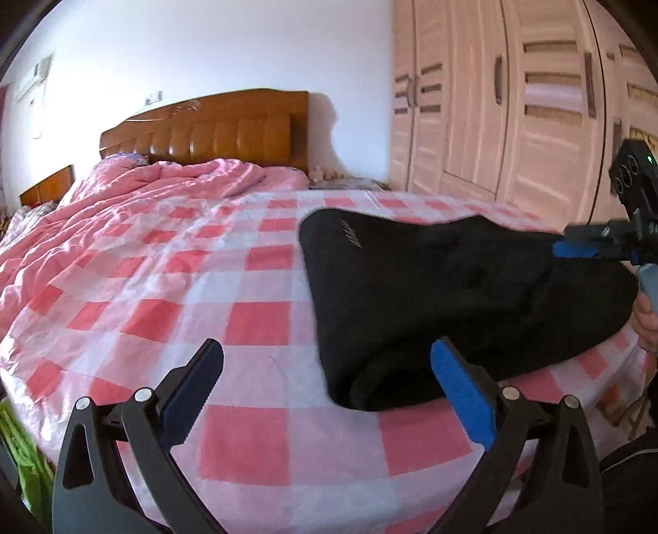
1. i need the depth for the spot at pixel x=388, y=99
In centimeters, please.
The distance from the camera to the spot at pixel x=388, y=99 is 148.5cm.
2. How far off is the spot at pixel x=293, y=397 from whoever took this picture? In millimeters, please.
Seen from the camera, the spot at pixel x=293, y=397 lies at a depth of 152mm.
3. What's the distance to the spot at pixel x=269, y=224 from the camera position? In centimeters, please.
The distance between the lens and the spot at pixel x=269, y=224 is 39.4cm.
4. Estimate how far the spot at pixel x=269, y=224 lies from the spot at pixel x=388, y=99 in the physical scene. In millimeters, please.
The spot at pixel x=388, y=99 and the spot at pixel x=269, y=224 are 1680mm apart.
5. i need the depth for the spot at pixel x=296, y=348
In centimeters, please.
The spot at pixel x=296, y=348 sits 19.0cm from the camera.
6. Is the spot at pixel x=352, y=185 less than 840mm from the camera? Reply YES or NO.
NO.
